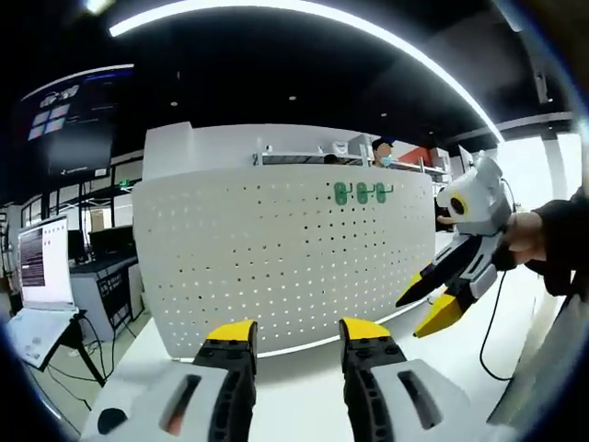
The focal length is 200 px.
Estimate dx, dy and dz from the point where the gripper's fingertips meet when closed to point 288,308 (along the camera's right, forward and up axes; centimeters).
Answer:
(-1.2, 22.5, -10.1)

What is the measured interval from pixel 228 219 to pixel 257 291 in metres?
0.136

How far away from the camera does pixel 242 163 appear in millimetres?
2739

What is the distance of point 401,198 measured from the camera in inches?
16.29

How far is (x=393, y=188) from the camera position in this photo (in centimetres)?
40.5

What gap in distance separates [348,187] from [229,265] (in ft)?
0.877

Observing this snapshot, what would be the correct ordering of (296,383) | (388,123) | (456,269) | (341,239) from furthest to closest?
(388,123), (341,239), (296,383), (456,269)

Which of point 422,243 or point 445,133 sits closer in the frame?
point 422,243

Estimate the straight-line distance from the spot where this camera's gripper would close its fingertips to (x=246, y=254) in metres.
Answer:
0.217

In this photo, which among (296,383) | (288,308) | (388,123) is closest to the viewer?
(296,383)

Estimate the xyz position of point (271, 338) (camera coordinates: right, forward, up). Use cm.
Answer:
(-4.9, 34.2, -21.7)

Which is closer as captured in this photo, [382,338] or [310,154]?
[382,338]

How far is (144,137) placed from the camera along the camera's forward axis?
87.00 inches

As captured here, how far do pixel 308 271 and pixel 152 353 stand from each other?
0.426 m

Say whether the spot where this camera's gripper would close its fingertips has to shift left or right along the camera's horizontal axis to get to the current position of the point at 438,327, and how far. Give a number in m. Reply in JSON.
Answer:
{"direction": "right", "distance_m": 0.133}

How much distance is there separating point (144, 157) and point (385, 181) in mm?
3098

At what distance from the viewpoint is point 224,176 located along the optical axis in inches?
12.12

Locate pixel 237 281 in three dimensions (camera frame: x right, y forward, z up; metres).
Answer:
(-0.102, 0.323, -0.091)

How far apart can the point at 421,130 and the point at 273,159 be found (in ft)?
10.231

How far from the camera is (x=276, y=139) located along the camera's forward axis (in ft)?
9.368

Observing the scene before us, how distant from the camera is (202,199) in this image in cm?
30.0

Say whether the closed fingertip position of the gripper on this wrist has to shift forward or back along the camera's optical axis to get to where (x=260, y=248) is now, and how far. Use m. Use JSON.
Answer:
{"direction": "forward", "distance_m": 0.207}

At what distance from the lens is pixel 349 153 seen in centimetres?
289.6

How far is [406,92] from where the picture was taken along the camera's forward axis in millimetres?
2002

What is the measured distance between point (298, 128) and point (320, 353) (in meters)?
3.248

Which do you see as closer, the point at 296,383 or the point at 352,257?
the point at 296,383

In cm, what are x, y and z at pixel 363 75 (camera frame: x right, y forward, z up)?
(86.6, 179.3, 194.9)
